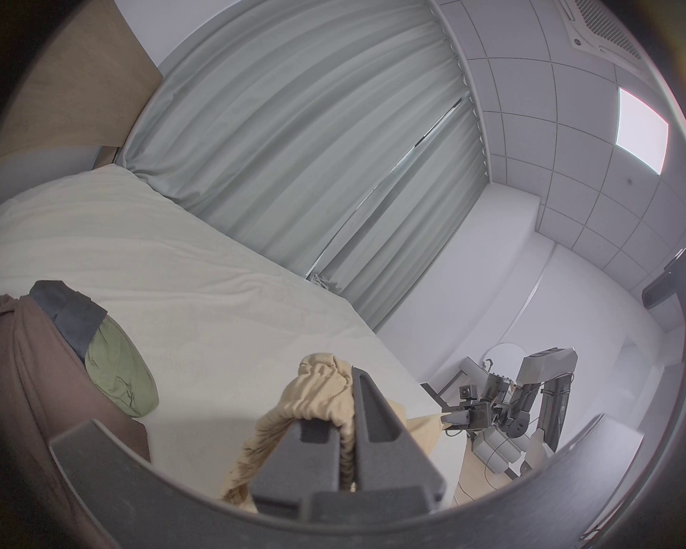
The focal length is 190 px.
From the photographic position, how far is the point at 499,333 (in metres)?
1.921

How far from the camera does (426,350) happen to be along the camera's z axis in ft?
6.446

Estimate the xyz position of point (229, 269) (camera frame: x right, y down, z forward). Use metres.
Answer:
(-0.458, -0.022, 0.676)

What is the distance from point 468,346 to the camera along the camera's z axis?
81.34 inches

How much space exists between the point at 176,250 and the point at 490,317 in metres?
3.044

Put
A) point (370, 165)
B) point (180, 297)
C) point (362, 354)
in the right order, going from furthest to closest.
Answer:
point (370, 165) > point (362, 354) > point (180, 297)

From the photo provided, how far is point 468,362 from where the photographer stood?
1821 millimetres

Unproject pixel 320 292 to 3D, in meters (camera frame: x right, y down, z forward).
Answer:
(-0.166, 0.136, 1.378)

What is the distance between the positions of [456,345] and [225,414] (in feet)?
8.260

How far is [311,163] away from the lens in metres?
1.010

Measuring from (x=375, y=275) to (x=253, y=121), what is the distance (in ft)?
5.201

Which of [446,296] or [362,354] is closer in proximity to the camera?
[362,354]

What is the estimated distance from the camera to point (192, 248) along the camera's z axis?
57.7cm

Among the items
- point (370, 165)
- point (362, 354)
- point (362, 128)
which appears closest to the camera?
point (362, 354)

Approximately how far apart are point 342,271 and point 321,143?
3.208ft

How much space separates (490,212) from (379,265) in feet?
5.872

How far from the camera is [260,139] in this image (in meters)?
0.815

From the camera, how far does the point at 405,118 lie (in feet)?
3.610

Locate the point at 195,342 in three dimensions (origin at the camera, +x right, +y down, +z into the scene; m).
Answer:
(-0.309, 0.144, 0.313)

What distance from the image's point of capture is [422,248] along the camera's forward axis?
6.355 feet

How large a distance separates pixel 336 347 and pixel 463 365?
1.979 m

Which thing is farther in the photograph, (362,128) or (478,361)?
(478,361)

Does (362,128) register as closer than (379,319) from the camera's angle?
Yes
